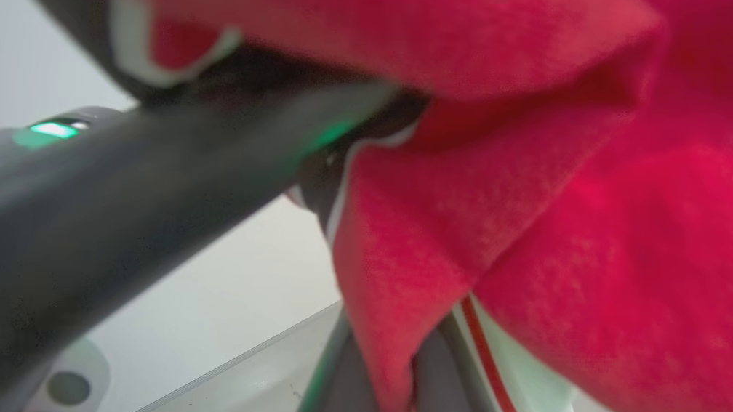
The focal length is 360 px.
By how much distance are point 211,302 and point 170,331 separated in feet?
0.258

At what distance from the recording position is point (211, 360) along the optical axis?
0.676m

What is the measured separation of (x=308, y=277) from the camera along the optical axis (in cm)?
71.7

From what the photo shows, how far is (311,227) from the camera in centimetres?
67.7

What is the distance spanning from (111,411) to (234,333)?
0.237 m

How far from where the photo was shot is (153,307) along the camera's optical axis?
1.877 ft

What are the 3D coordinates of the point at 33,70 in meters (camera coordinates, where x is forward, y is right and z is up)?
(0.413, -0.383, 0.156)

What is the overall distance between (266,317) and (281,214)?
0.719ft

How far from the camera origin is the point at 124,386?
1.957 ft

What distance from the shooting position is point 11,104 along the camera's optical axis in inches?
16.06

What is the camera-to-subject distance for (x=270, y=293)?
2.238 feet

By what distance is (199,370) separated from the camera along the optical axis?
671 millimetres

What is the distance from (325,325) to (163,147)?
0.789 metres

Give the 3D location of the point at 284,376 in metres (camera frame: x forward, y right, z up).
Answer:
(0.704, -0.162, -0.340)

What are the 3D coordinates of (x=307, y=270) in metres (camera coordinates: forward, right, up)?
(0.710, -0.115, -0.130)

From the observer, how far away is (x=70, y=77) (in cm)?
43.4

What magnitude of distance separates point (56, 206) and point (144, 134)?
0.055 ft
